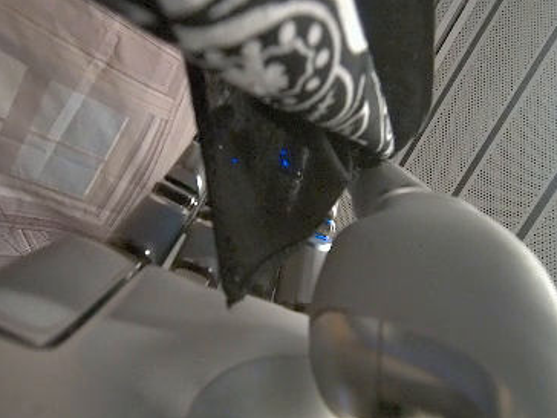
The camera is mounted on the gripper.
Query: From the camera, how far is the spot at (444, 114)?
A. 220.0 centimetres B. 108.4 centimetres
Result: B
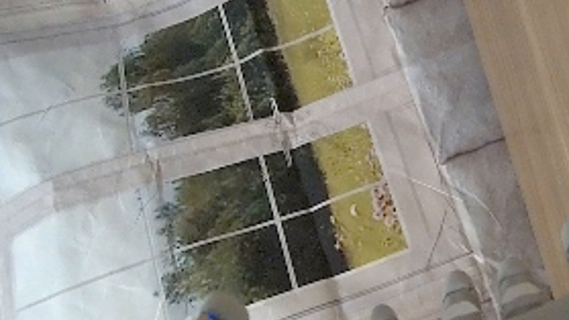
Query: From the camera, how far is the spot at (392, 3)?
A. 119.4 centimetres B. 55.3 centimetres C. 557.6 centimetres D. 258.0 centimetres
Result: B
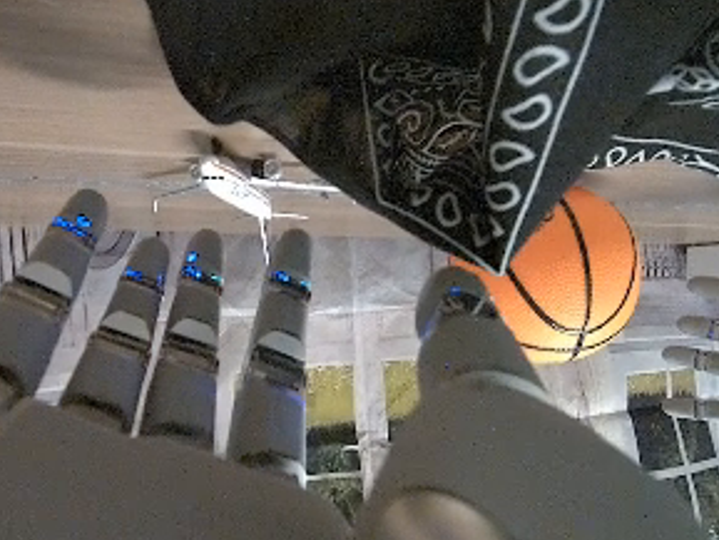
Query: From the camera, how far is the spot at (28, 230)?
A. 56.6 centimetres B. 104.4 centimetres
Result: A
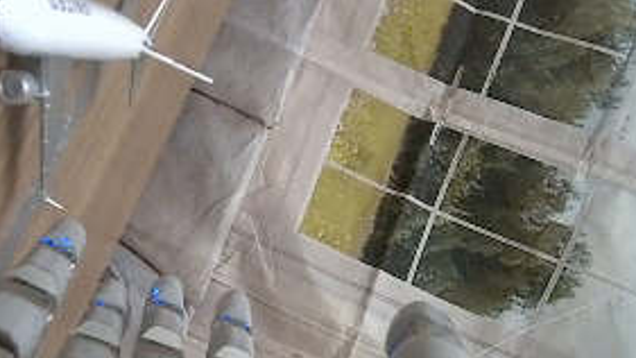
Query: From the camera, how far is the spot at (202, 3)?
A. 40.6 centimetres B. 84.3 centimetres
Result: A
